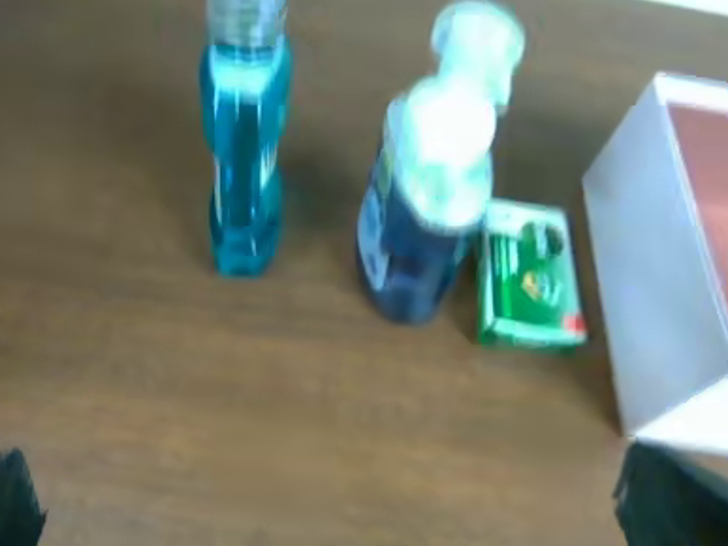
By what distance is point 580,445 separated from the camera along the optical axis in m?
0.326

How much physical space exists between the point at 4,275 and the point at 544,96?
1.320 feet

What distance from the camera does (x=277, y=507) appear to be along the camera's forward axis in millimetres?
282

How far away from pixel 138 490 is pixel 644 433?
0.256 meters

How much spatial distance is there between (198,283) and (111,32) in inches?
9.27

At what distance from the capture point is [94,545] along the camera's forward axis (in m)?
0.260

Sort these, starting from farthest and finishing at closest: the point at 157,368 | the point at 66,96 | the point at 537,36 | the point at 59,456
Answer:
the point at 537,36
the point at 66,96
the point at 157,368
the point at 59,456

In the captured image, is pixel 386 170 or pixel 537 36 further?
pixel 537 36

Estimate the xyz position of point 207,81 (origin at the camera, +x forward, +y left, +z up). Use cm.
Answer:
(24.9, 6.5, 7.9)

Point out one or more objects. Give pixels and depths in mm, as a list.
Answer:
- white cap (482, 40): 246 mm
- small green packet (527, 273): 348 mm
- blue mouthwash bottle (245, 113): 251 mm

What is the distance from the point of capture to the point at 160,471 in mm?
282

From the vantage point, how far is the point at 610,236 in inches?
14.95

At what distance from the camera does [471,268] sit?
1.243ft

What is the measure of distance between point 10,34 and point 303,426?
0.361 meters

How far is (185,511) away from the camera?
0.900 feet

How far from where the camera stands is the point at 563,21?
0.555 m

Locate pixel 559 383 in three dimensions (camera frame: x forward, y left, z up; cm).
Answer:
(34.5, -10.8, -6.1)
